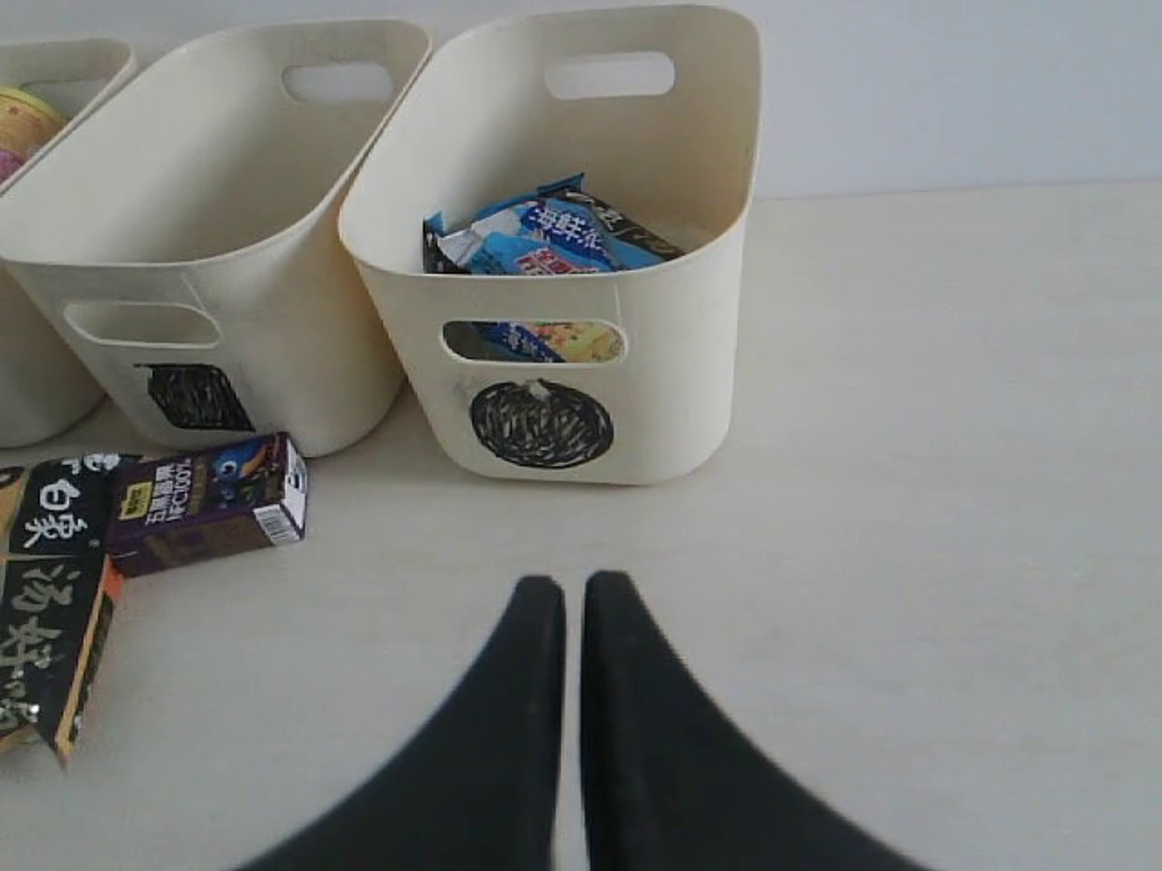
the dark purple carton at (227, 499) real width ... 5 cm
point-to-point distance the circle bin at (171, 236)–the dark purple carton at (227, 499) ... 20 cm
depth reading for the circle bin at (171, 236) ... 54 cm
